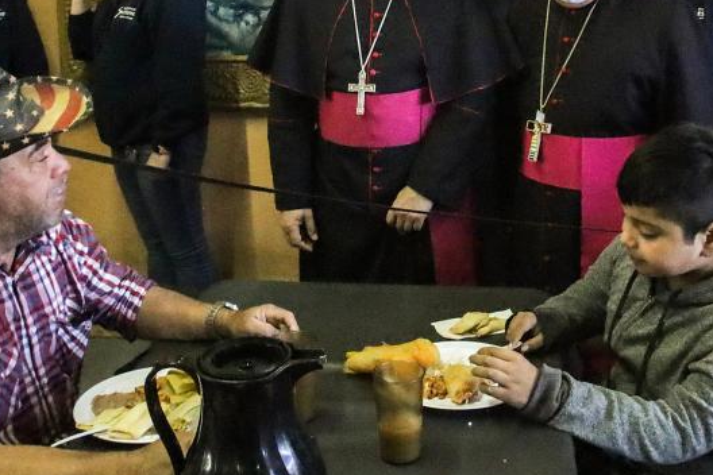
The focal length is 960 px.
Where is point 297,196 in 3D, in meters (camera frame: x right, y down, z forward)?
(-0.15, -0.11, 2.49)

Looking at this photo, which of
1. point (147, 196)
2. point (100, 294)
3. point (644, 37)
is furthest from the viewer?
point (147, 196)

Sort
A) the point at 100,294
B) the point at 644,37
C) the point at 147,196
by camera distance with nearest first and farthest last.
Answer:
the point at 100,294 < the point at 644,37 < the point at 147,196

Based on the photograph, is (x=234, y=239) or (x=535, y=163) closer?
(x=535, y=163)

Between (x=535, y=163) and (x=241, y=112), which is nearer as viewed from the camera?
(x=535, y=163)

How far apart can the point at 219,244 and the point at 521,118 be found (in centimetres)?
162

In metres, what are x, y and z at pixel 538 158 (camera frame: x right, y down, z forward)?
(0.44, -0.19, 2.30)

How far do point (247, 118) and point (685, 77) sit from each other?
1768mm

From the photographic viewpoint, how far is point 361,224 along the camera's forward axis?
8.14ft

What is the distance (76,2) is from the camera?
333 cm

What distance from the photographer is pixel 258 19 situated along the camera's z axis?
3365 mm

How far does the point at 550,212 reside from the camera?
7.53 ft

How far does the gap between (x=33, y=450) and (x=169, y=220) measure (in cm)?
222

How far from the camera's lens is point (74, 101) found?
4.80 ft

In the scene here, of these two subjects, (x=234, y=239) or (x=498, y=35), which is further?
(x=234, y=239)

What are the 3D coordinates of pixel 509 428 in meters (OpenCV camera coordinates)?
(0.21, 0.26, 1.32)

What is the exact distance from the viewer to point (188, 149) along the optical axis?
3.18m

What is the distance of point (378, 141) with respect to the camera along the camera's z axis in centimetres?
246

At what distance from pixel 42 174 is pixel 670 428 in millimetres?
975

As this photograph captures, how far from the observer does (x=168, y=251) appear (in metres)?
3.35

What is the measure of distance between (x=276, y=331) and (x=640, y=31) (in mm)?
1158

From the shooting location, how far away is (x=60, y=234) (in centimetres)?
162

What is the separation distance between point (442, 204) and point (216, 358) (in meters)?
1.45
